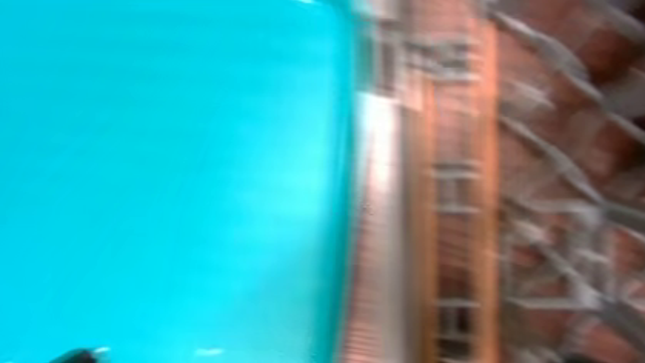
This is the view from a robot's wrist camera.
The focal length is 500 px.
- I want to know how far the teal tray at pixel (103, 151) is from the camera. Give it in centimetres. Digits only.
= 32.6
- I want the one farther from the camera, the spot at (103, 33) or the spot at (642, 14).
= spot at (103, 33)
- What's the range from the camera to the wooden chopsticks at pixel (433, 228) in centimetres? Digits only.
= 28.0
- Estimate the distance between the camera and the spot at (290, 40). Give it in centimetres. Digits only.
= 29.8
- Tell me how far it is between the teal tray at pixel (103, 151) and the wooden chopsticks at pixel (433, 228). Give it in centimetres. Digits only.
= 21.5
